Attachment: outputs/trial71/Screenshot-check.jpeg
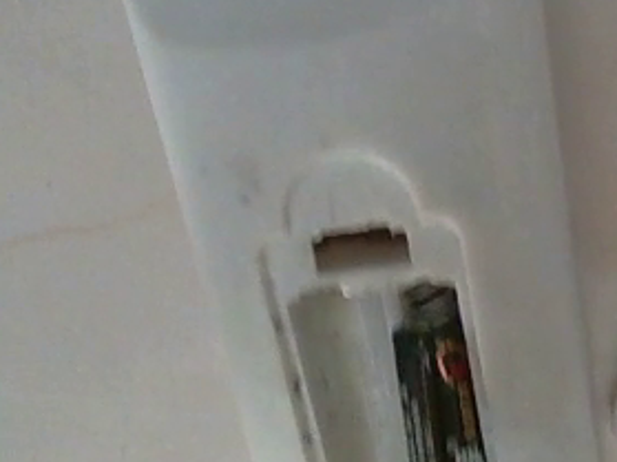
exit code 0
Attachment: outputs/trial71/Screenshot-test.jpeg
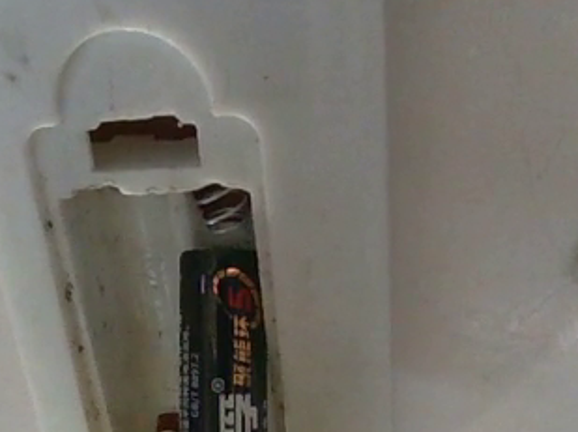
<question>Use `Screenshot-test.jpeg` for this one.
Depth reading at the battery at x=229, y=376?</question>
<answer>Estimated at 8.3 centimeters.</answer>
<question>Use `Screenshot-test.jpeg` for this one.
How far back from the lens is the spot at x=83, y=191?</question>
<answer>I'd say 8.3 centimeters.</answer>
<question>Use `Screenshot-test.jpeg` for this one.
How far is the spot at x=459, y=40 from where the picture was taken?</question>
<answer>Approximately 8.6 centimeters.</answer>
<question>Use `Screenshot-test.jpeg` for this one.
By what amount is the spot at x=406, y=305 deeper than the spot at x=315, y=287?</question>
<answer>It's 2.0 centimeters farther away.</answer>
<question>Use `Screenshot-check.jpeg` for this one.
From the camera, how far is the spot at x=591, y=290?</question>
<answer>Its depth is about 11.7 centimeters.</answer>
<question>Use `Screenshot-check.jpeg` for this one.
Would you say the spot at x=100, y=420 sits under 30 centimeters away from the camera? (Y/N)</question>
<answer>Y</answer>
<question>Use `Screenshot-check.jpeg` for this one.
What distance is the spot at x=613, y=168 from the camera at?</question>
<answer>11.1 centimeters or so.</answer>
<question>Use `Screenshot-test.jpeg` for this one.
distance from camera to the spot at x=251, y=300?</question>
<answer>That's 8.5 centimeters.</answer>
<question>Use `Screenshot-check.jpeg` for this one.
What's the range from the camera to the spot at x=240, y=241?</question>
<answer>11.0 centimeters, roughly.</answer>
